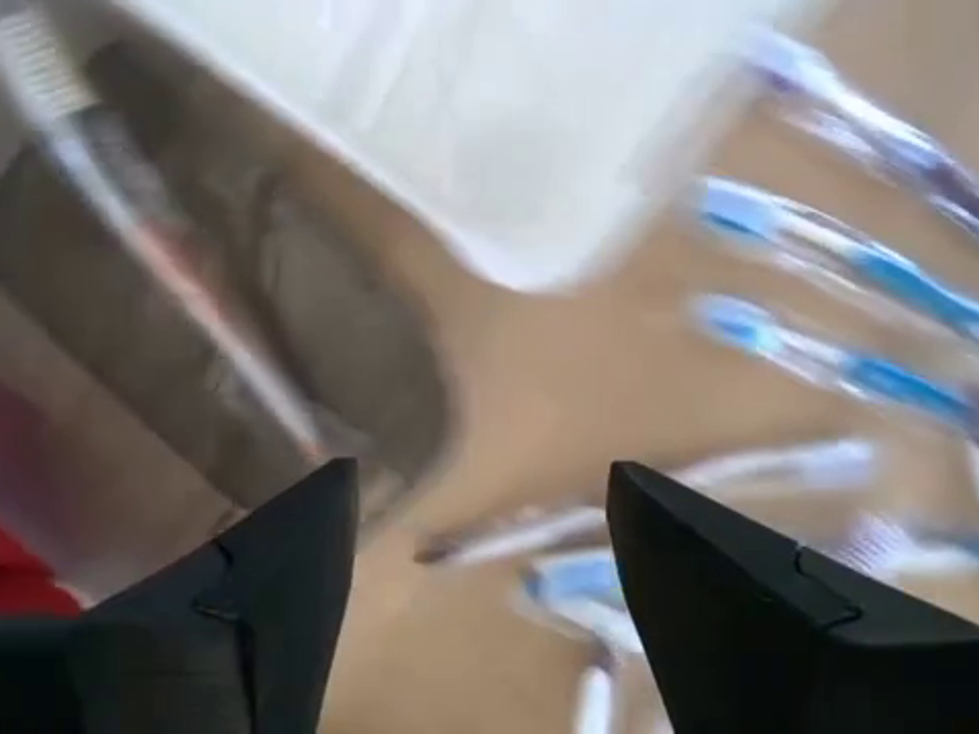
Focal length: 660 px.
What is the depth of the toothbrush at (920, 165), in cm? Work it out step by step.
Physical size ≈ 1.9 cm
Opposite edges: (905, 185), (937, 143)
Size in the image = √((937 - 905)² + (185 - 143)²) = 53 px
Depth = focal length · physical size / size in the image = 660 · 1.9 / 53 = 23.7 cm
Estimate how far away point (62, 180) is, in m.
0.259
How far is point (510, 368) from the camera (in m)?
0.262
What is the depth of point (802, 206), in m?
0.237
